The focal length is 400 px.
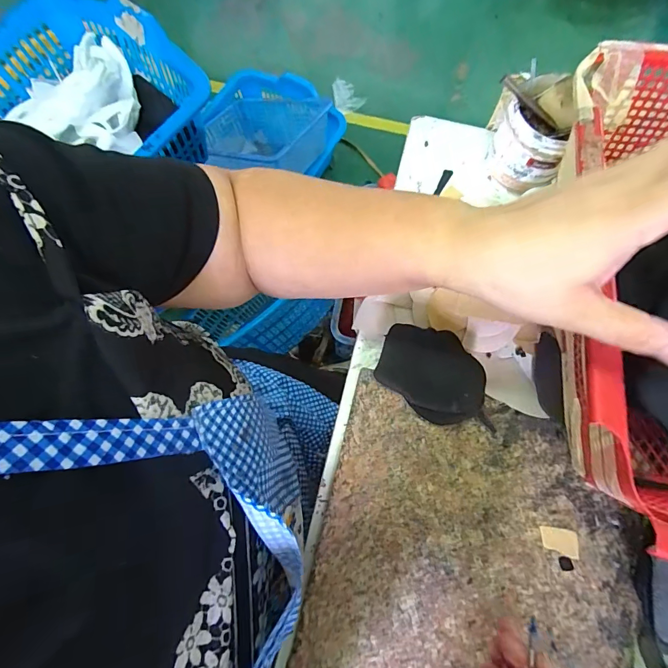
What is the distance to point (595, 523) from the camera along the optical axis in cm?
38.1

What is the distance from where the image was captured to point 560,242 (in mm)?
177

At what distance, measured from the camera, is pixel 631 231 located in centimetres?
17.0

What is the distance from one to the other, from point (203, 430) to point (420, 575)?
0.868ft

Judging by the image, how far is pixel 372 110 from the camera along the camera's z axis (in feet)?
5.127

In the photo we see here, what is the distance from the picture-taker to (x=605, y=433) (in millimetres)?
259

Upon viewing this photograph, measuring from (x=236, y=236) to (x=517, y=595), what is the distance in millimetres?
400

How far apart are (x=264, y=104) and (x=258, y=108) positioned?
1.06 inches

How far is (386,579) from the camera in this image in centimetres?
36.5

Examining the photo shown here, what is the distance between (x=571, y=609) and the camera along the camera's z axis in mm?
361

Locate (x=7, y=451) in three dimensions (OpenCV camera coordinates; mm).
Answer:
(-129, 47, 157)

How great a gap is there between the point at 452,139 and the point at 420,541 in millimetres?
497

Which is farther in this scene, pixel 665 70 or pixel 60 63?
pixel 60 63

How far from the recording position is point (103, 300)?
19.1 cm

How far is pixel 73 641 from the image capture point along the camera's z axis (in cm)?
16.2

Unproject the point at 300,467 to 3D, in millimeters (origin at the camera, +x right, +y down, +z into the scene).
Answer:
(-40, 161, 478)

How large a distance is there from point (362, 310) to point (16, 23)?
35.14 inches

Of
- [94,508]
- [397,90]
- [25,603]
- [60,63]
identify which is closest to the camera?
[25,603]

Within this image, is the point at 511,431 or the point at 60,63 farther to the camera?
the point at 60,63

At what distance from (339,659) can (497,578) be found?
160 millimetres

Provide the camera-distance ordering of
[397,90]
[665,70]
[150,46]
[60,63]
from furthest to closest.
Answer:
[397,90], [60,63], [150,46], [665,70]

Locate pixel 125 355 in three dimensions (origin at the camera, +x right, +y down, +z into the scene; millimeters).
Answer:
(-104, 11, 197)

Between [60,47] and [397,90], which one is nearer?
[60,47]
